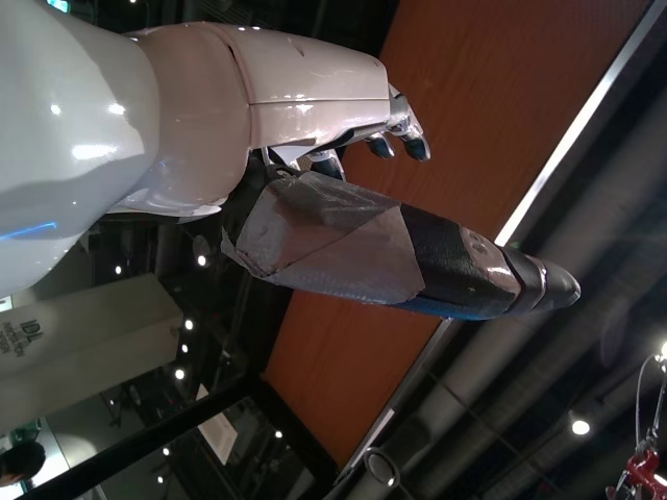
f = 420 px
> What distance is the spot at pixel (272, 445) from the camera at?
~377 cm
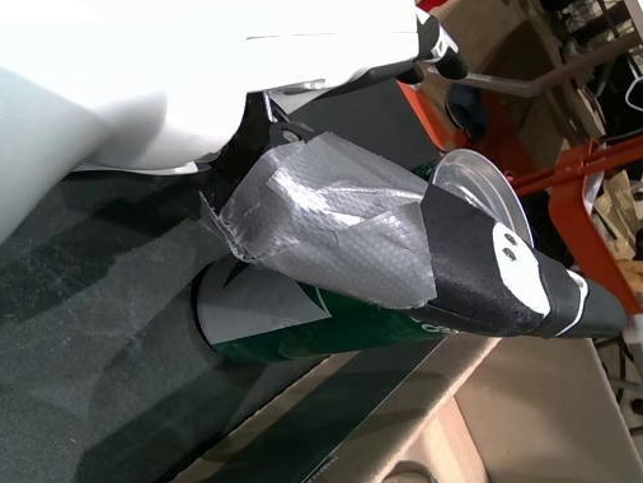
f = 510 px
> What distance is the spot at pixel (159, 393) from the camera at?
~20 cm
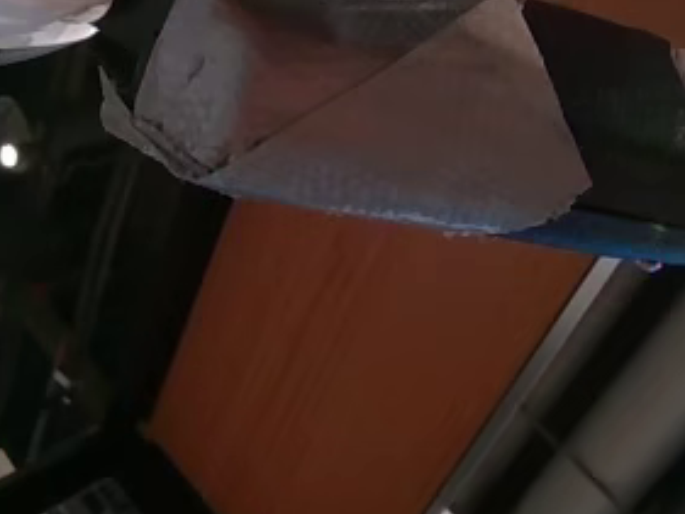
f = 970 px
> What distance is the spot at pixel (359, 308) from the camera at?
~68 cm
